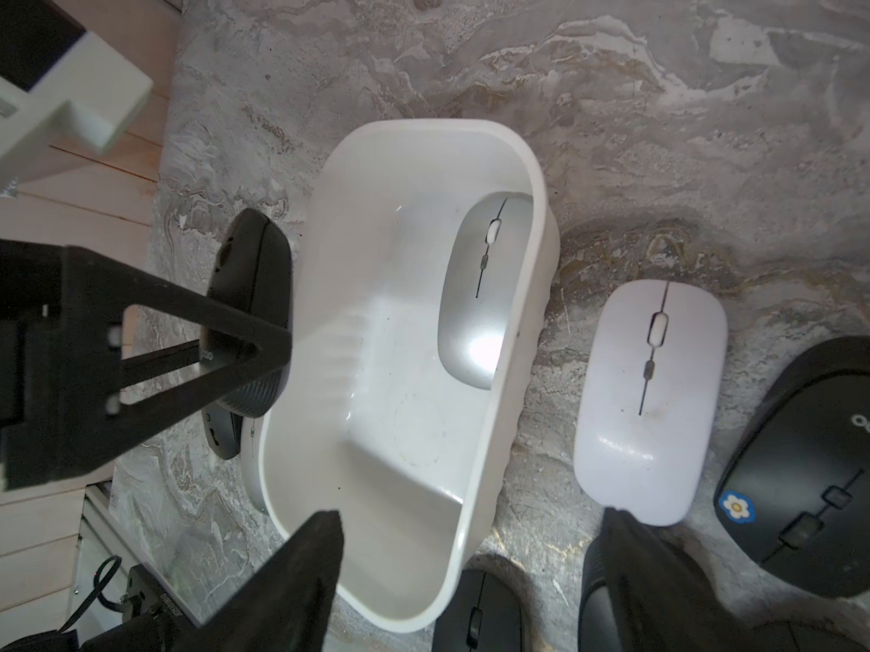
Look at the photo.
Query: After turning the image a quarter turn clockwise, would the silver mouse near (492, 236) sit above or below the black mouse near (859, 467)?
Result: above
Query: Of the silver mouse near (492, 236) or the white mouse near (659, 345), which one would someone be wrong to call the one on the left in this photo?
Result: the white mouse
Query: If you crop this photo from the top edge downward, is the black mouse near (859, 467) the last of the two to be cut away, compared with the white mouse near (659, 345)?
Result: yes
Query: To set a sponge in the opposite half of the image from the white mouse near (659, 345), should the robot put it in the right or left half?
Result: left
